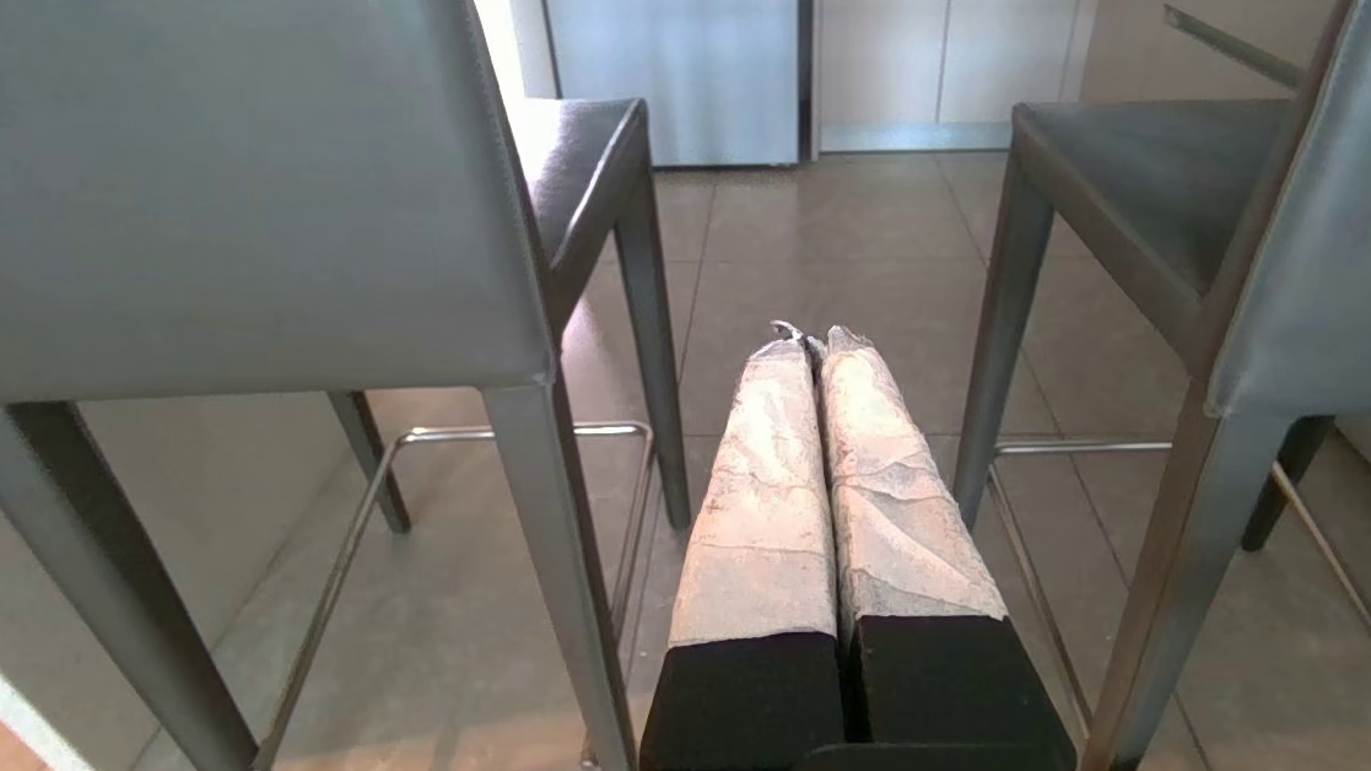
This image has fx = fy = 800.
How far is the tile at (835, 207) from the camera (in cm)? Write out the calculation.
True size ~ 60.7 cm
Endpoints: (712, 210), (957, 206)
Size in pixels = sqrt((957 - 712)**2 + (210 - 206)**2) = 245 px
Depth = focal length * true size / size in pixels = 800 * 60.7 / 245 = 198.2 cm
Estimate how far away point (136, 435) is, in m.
0.839
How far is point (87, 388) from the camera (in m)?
0.434
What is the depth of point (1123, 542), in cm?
105.2
